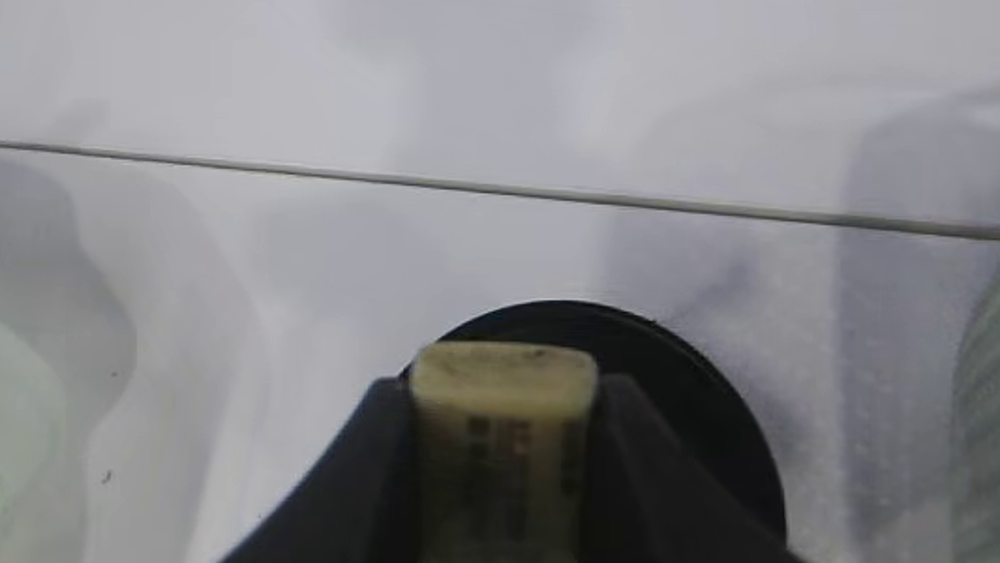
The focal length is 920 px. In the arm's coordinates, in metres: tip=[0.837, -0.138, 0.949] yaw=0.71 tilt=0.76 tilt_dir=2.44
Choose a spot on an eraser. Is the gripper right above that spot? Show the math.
Eraser: at (501, 471)
Going straight down, the gripper lands at: (495, 403)
Offset right in the image: about 0.001 m
Offset up in the image: about -0.009 m
Image right, in the arm's axes = (cos(yaw), sin(yaw)) = (cos(0.71), sin(0.71)) = (0.758, 0.652)
Image up, in the arm's axes = (-sin(yaw), cos(yaw)) = (-0.652, 0.758)
Move = offset right * image right + offset up * image up = 0.001 * (0.758, 0.652) + (-0.009) * (-0.652, 0.758) = (0.007, -0.006) m
Target = tip + move = (0.837, -0.138) + (0.007, -0.006) = (0.844, -0.144) m
Length of the move = sqrt(0.007^2 + (-0.006)^2) = 0.009 m
Lined up (within 0.02 m)? 0.009 < 0.02, so yes
